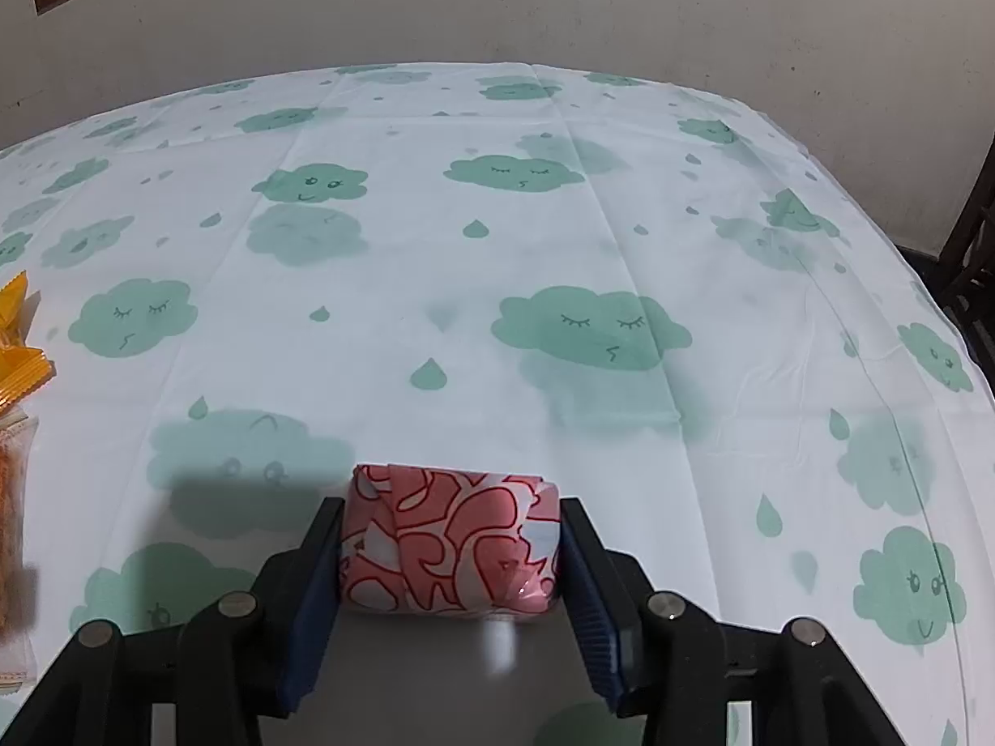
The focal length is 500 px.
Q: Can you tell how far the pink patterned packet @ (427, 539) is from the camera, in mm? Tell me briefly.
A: The distance between the lens and the pink patterned packet @ (427, 539) is 101 mm.
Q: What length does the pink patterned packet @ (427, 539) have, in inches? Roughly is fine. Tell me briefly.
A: The longest side of the pink patterned packet @ (427, 539) is approximately 2 in.
